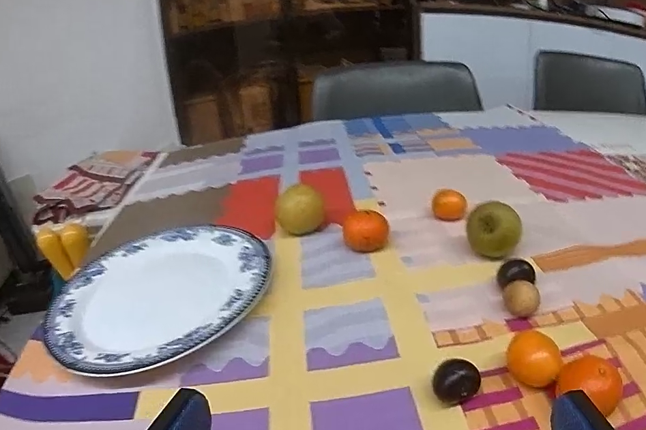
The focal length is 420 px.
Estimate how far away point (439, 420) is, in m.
0.225
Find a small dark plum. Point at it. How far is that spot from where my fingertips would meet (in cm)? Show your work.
Where the fingertips would meet: pixel (380, 384), depth: about 13.1 cm
Small dark plum: pixel (455, 381), depth: about 22.6 cm
Forward = object depth - fingertip depth = 22.6 - 13.1 = 9.5 cm
Right of the fingertips: about 4.2 cm
Down from the fingertips: about 2.5 cm
Total distance = sqrt(forward^2 + right^2 + down^2) = sqrt(9.5^2 + 4.2^2 + 2.5^2) = 10.7 cm
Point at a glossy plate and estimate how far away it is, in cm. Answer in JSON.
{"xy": [155, 298], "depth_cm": 32.4}
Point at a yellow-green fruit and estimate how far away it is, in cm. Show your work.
Pixel: (300, 206)
Opposite edges: (300, 184), (300, 234)
Size in the image = 234 - 184 = 50 px
True size: about 4.8 cm
Depth = focal length * true size / size in the image = 420 * 4.8 / 50 = 40.3 cm
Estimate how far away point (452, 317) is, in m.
0.298
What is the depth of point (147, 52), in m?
1.314
